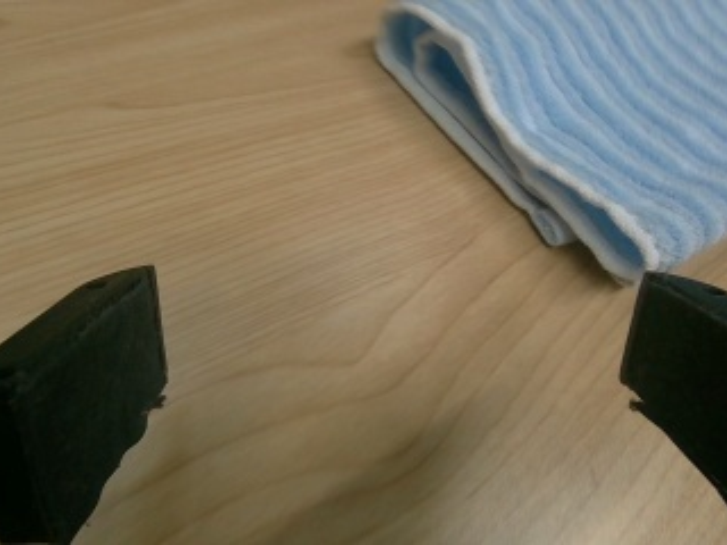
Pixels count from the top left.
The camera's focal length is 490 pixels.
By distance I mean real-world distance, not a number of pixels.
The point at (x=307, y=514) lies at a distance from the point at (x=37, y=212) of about 106 millimetres.
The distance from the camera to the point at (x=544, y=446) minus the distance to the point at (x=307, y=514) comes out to 21 millimetres.
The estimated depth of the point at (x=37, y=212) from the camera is 130 millimetres.
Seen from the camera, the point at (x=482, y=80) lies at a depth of 169 millimetres.
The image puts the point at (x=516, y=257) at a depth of 160 millimetres.
